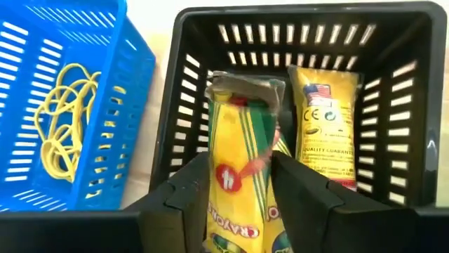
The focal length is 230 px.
Horizontally, the black tray near (393, 42) is offset from the gripper to the right.
The Euclidean distance from the gripper fingertips to the yellow packet near (238, 175) is 1.3 centimeters.
Only counting the approach direction, the black tray near (393, 42) is forward of the fingertip plane by 1.1 centimeters.
The end-effector-frame vertical offset from the gripper line to the black tray near (393, 42) comes out to 5.5 centimeters up.
